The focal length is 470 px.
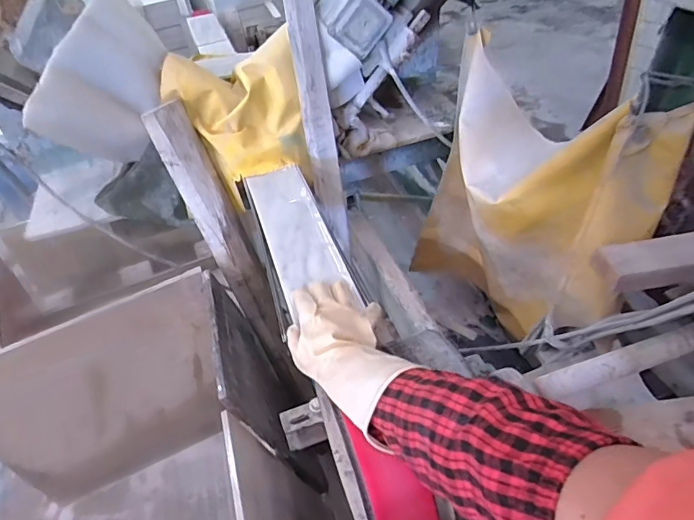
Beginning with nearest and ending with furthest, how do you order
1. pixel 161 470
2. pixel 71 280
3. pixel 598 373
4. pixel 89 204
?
pixel 598 373 → pixel 89 204 → pixel 161 470 → pixel 71 280

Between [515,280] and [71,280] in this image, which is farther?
[71,280]

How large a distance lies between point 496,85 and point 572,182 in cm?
31.7

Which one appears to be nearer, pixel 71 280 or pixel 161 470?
pixel 161 470

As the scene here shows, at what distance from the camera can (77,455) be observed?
1.056m

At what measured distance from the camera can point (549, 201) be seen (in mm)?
834

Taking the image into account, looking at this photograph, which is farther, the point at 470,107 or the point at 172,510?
the point at 172,510

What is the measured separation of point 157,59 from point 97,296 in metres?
1.066

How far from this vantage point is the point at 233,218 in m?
0.966

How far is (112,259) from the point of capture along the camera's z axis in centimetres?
163.7

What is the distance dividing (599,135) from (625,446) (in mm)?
538

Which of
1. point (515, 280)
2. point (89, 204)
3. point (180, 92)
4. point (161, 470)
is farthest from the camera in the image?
point (161, 470)

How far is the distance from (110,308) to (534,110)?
2261mm

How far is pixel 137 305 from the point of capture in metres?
0.947

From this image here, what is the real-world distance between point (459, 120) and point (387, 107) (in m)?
0.188

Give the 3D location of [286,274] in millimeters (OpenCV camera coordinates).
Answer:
(-94, 21, 711)

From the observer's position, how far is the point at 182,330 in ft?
3.412

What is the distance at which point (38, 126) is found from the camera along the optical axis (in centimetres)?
75.6

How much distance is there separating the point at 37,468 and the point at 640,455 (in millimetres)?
1184

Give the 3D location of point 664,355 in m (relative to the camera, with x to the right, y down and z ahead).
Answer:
(0.477, 0.142, 0.759)

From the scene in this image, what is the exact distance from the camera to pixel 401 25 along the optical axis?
37.00 inches

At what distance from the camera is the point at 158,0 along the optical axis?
194.6 cm

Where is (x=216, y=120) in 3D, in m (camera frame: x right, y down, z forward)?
(-0.265, -0.282, 0.910)
